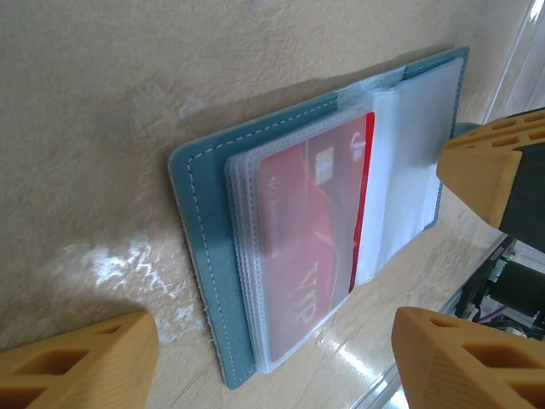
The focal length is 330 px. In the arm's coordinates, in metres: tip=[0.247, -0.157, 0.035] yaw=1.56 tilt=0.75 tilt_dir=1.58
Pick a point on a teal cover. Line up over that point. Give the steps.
Teal cover: at (204, 256)
Going straight down, the gripper lands at: (240, 297)
Error right in the picture ≈ -0.009 m
Error up in the picture ≈ 0.018 m
Picture right, in the arm's axes = (cos(yaw), sin(yaw)) = (cos(1.56), sin(1.56)) = (0.011, 1.000)
Picture up, in the arm's axes = (-sin(yaw), cos(yaw)) = (-1.000, 0.011)
Move = error right * picture right + error up * picture up = -0.009 * (0.011, 1.000) + 0.018 * (-1.000, 0.011) = (-0.018, -0.009) m
New position = tip + move = (0.247, -0.157) + (-0.018, -0.009) = (0.229, -0.166) m
Distance to move = sqrt((-0.018)^2 + (-0.009)^2) = 0.02012 m
Lined up before the move (within 0.02 m)? 0.02012 >= 0.02, so no
